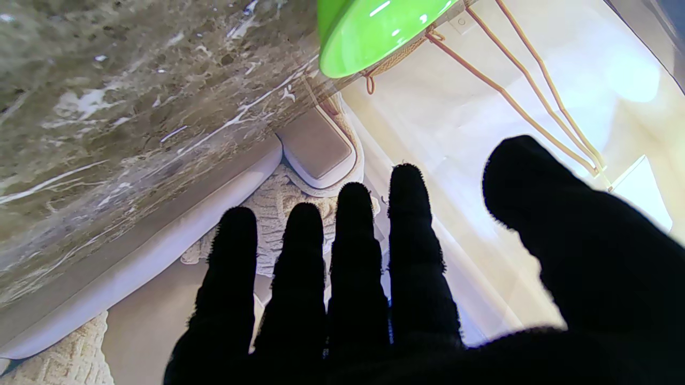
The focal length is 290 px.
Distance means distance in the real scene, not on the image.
Please compute the straight-line distance between the spot at <251, 163> and the spot at <61, 324>.
=> 41.1 centimetres.
Distance between the spot at <308, 201> and the spot at <224, 129> please
=> 18.9 centimetres.
Compute the depth of the spot at <617, 147> in camera coordinates.
=> 58.1 centimetres.
